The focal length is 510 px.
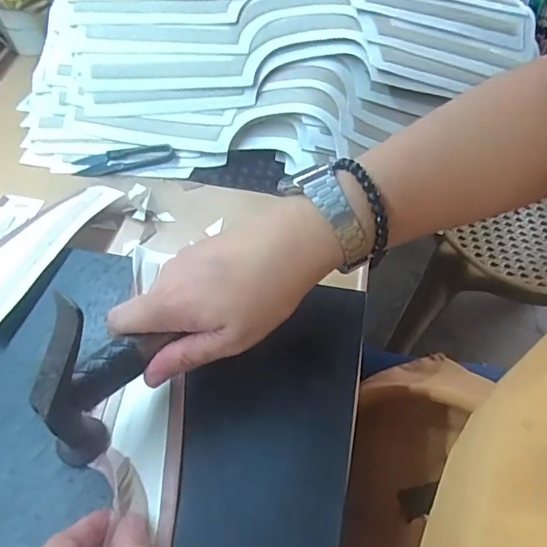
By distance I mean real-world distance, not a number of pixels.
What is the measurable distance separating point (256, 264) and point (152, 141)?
27.3 centimetres

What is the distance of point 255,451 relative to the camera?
31.8cm

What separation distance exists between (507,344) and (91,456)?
1.204m

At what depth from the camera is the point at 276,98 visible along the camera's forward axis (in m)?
0.481

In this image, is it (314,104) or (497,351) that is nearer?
(314,104)

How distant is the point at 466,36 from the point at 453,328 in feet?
3.076

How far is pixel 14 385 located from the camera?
0.340 m

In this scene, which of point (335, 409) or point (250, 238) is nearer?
point (250, 238)

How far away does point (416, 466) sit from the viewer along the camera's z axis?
16.94 inches

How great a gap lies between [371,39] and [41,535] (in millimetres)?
450

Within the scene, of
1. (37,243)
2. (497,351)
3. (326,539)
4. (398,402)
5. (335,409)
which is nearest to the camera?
(326,539)

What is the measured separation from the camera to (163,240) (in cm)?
44.9

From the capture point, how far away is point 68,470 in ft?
1.013

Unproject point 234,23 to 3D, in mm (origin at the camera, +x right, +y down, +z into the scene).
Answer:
(-37, -236, 482)

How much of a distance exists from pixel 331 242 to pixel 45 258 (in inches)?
9.18

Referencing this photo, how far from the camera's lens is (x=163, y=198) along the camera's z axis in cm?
47.4

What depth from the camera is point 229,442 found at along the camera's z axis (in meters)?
0.320

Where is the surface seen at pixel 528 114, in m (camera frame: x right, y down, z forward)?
(0.154, -0.096, 0.309)

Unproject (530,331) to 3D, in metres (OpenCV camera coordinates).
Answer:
(0.647, 0.147, 1.288)

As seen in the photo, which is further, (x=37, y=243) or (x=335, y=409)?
(x=37, y=243)

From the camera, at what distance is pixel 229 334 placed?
0.952 ft

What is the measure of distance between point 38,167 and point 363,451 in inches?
16.00

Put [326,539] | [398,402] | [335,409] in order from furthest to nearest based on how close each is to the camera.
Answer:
[398,402], [335,409], [326,539]
